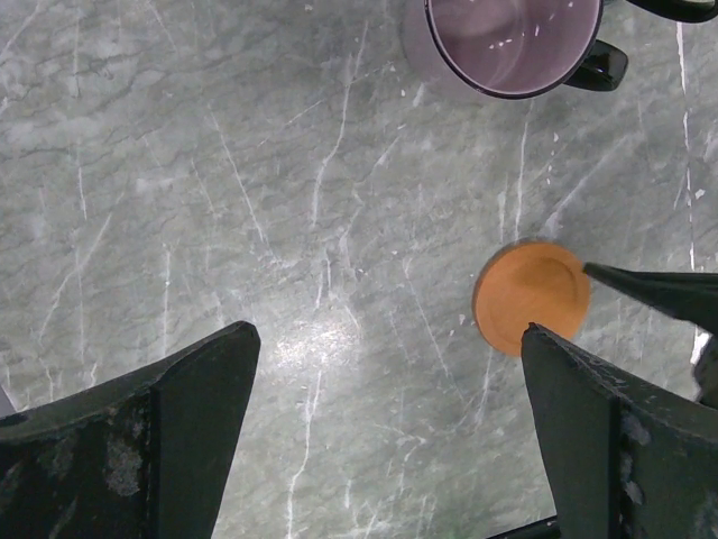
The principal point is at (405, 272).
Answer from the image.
Measured from the gripper fingertips, where does the mauve mug sit? Use centimetres and the camera axes x right, y down, z forward, and give x, y, z.
(6.8, -16.2, 16.3)
